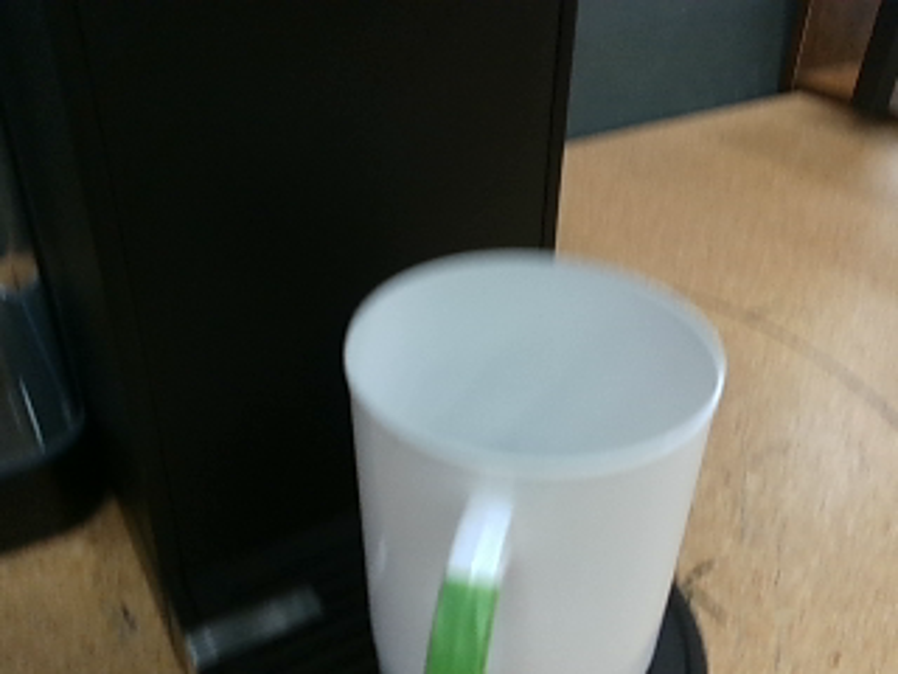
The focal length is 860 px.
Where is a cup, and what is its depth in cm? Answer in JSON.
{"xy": [531, 422], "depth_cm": 20.7}
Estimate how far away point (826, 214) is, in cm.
51.4
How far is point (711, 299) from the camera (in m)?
0.421
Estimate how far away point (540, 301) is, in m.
0.197
